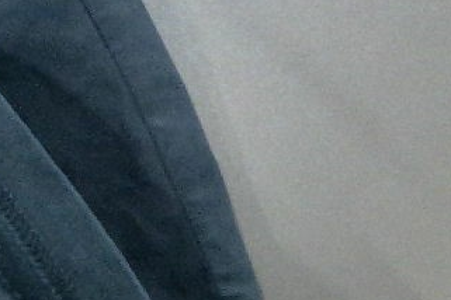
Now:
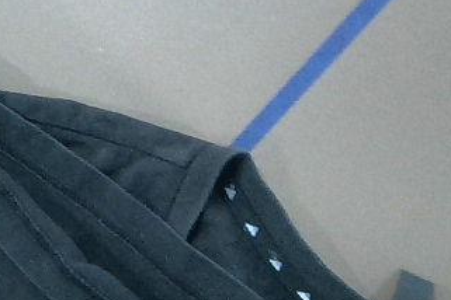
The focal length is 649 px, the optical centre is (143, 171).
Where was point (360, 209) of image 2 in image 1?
out of view
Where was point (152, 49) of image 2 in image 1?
out of view
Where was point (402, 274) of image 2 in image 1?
out of view
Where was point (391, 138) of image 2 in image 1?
out of view
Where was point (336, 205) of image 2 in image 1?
out of view
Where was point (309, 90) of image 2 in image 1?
out of view
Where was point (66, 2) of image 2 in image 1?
out of view
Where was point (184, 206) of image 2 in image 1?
out of view
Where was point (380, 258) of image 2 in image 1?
out of view
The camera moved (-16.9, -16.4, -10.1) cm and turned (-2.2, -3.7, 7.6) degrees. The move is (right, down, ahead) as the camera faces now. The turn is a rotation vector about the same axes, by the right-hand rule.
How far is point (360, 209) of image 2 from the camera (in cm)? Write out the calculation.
Same point in image 1: out of view, so can't triangulate
Depth ~ 31.4 cm
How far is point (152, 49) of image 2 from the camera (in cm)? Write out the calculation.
Same point in image 1: out of view, so can't triangulate
Depth ~ 33.7 cm
